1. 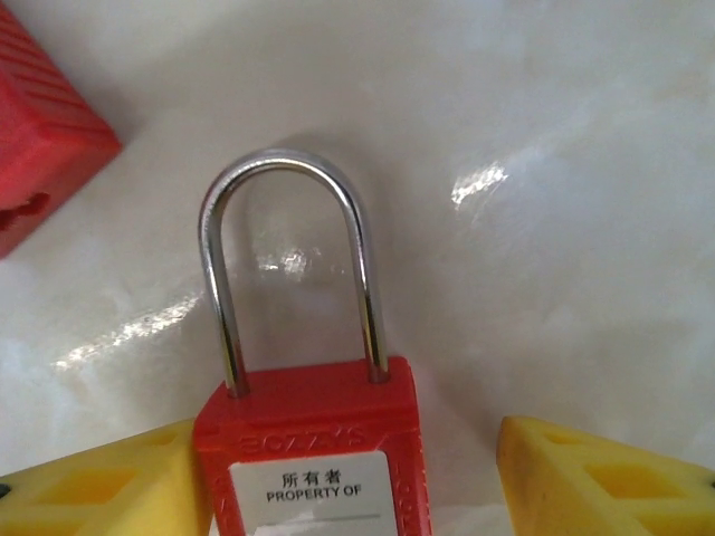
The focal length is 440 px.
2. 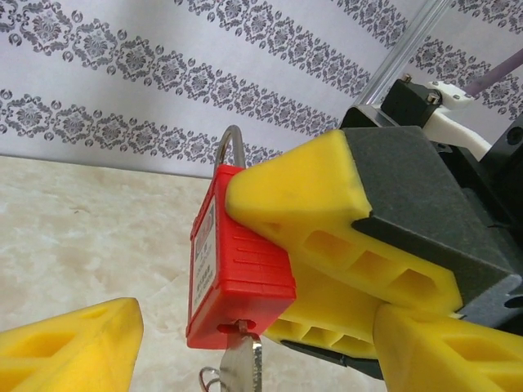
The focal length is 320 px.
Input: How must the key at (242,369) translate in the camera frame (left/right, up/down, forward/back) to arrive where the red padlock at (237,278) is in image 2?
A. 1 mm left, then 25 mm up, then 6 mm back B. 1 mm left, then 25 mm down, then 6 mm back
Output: A.
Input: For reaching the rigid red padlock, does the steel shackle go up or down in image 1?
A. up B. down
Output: B.
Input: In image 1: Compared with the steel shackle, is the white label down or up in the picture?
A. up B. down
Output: B.
